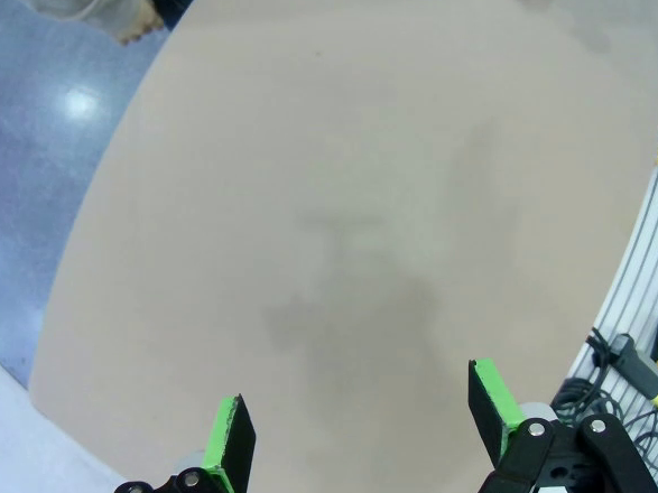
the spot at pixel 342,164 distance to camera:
41 cm
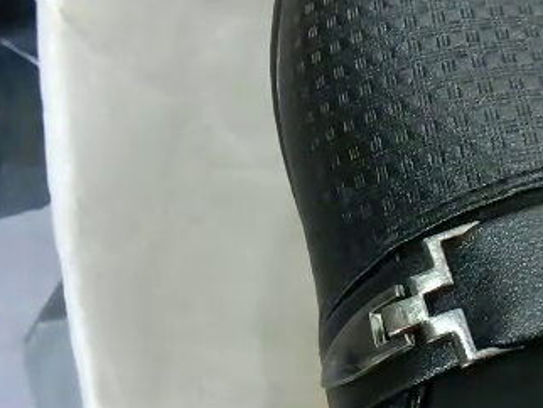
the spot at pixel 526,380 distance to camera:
9 cm
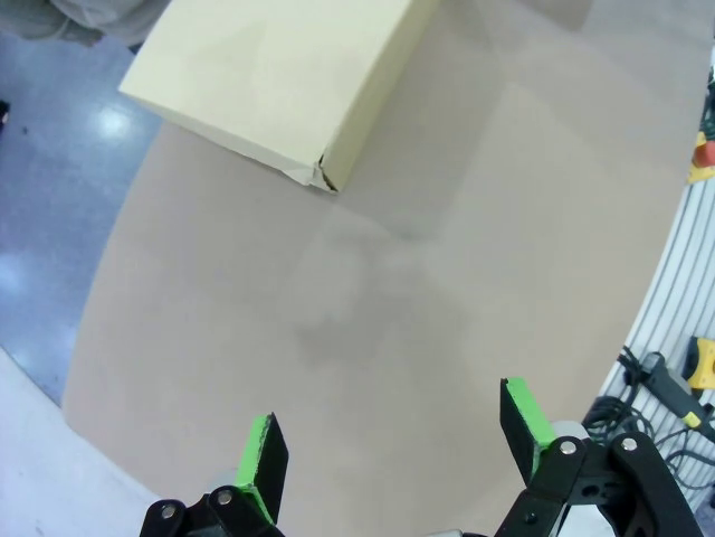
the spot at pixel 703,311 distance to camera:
51 cm
